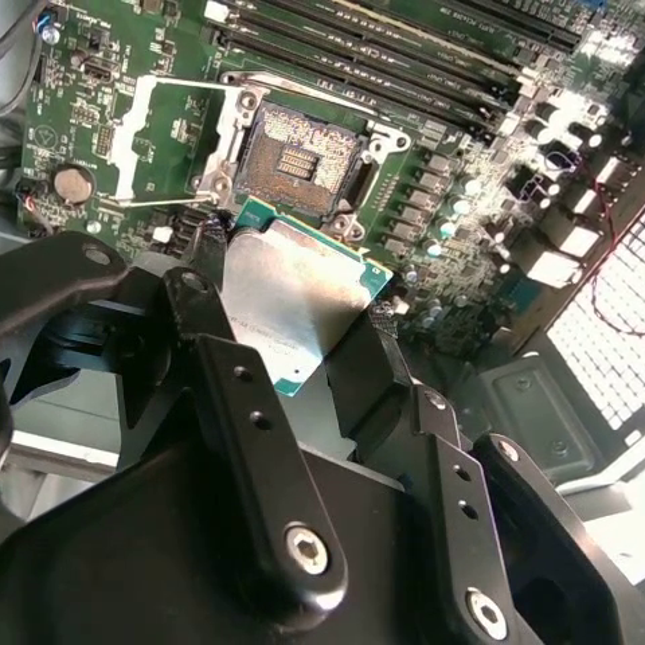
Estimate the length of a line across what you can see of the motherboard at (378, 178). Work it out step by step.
True size ≈ 32.5 cm
Endpoints: (24, 178), (636, 178)
Size in the image = 636 - 24 = 612 px
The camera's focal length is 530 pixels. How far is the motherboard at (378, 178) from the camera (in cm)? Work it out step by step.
Depth = focal length × true size / size in the image = 530 × 32.5 / 612 = 28.1 cm
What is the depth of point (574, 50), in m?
0.245
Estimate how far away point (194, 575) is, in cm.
6.2
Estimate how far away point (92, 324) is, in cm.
10.7
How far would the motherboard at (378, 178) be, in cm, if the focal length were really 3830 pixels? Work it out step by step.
Depth = focal length × true size / size in the image = 3830 × 32.5 / 612 = 203.4 cm
